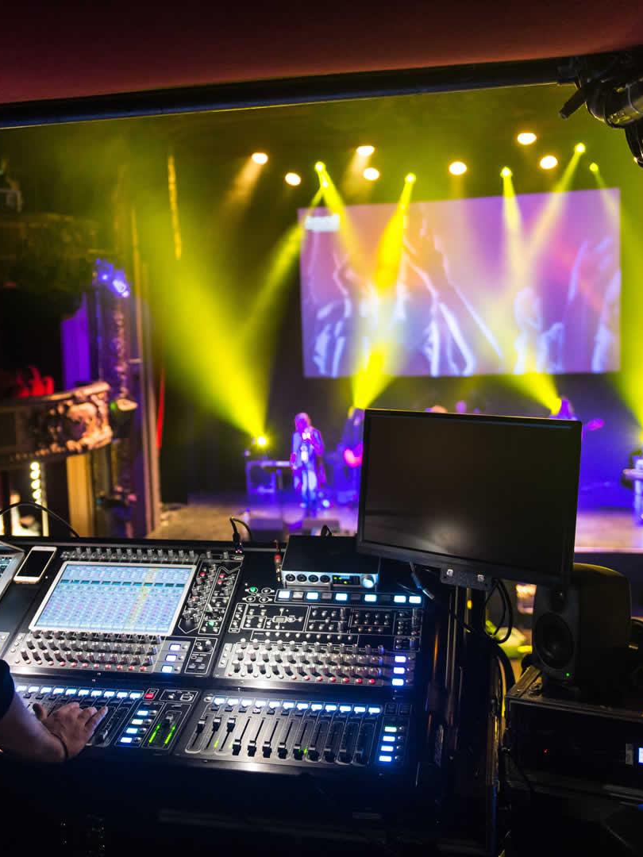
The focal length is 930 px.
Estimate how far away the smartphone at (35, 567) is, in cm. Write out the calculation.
Edge pixels: (14, 581), (55, 547)
Real size across the view ≈ 15.3 cm
Apparent size = √((55 − 14)² + (581 − 547)²) = 53 px
Depth = focal length × real size / apparent size = 930 × 15.3 / 53 = 268.5 cm
